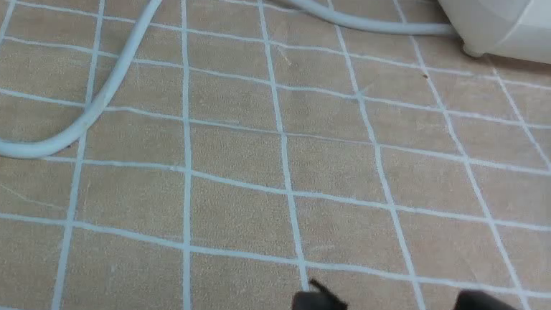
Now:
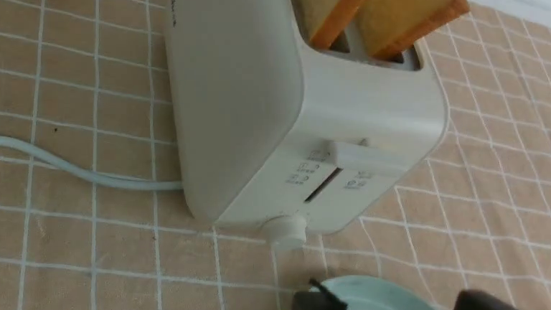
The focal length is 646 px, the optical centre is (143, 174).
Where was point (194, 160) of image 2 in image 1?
out of view
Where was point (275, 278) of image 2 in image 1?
out of view
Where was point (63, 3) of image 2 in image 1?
out of view
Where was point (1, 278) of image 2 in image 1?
[249, 95]
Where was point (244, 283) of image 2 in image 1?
out of view
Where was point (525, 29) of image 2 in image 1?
out of view
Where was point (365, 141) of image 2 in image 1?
out of view
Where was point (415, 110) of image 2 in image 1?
out of view
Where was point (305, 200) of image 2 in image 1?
out of view
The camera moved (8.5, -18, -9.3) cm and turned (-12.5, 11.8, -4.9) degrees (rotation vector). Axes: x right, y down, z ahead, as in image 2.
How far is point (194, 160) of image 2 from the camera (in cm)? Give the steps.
In image 1: out of view, so can't triangulate
Depth by eye ≈ 46.5 cm
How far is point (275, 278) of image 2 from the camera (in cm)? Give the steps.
In image 1: out of view, so can't triangulate
Depth by eye ≈ 50.5 cm
